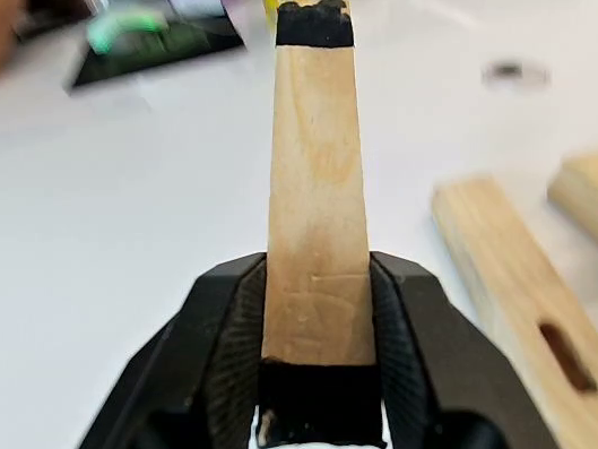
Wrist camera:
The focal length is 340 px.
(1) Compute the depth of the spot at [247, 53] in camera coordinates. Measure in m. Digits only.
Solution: 0.482
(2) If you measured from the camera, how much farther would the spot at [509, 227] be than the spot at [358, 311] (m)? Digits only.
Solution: 0.081
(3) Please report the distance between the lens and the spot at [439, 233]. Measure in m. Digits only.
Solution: 0.204
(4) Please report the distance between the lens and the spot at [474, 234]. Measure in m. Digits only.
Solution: 0.169
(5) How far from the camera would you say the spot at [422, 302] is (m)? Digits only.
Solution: 0.066
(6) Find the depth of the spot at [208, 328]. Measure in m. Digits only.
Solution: 0.062
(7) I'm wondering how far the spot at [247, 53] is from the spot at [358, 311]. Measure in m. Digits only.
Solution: 0.477
